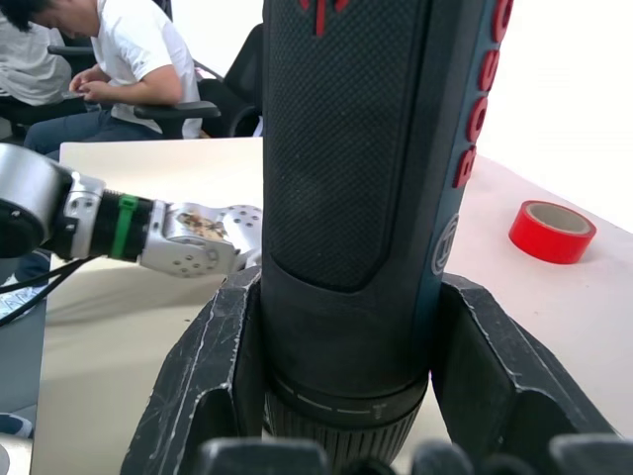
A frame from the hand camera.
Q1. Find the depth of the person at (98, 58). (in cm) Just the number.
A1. 122.2

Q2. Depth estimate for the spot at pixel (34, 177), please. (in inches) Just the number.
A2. 10.7

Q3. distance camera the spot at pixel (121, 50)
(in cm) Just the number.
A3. 110.7

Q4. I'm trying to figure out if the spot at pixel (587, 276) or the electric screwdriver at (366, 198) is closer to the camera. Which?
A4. electric screwdriver at (366, 198)

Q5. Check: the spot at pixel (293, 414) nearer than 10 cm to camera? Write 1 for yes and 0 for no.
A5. 1

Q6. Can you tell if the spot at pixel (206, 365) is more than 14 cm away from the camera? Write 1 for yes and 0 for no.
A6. 0

